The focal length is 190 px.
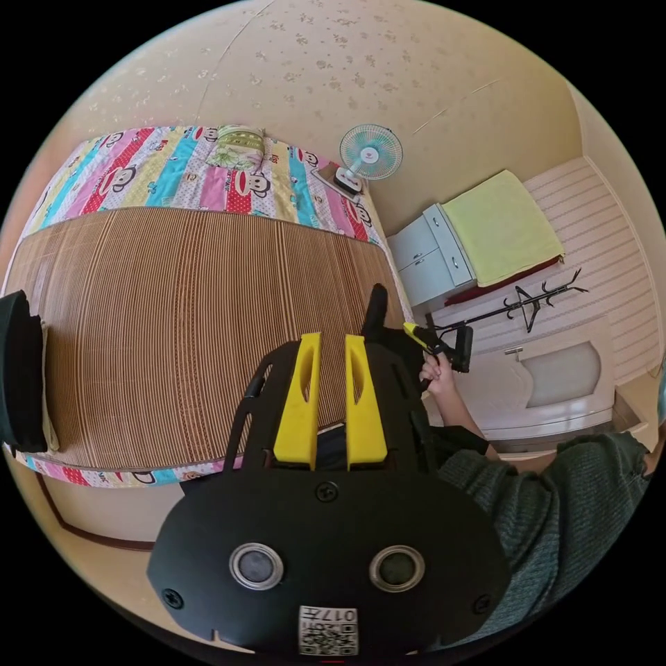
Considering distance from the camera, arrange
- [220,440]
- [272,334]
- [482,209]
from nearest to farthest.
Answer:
[220,440] → [272,334] → [482,209]

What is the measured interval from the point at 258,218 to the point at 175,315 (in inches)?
18.55

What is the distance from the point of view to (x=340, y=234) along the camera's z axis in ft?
2.817

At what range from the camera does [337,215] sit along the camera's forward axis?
2.948 feet

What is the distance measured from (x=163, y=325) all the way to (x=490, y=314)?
234.3 cm

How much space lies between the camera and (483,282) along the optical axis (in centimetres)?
143.1

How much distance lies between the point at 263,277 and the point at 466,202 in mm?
2015

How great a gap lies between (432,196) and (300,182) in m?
1.396

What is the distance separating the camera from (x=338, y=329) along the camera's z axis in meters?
0.709

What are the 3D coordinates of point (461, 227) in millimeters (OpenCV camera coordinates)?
(1185, -1050, 1479)

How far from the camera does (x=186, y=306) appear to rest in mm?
438

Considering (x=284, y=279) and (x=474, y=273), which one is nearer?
(x=284, y=279)

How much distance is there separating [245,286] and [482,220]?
2020 mm

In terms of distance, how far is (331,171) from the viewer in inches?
39.38

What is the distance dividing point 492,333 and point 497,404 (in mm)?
771

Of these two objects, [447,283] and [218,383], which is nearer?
[218,383]

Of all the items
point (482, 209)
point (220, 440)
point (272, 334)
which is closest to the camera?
point (220, 440)

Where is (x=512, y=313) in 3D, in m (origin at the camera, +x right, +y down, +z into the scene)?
(1.683, -0.235, 1.433)

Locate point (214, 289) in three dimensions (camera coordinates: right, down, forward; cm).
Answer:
(-36.0, -13.9, 49.4)

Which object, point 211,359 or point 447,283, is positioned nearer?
point 211,359

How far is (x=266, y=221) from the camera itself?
2.127 ft

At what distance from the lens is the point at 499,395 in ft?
5.268

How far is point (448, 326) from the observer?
1.975 meters
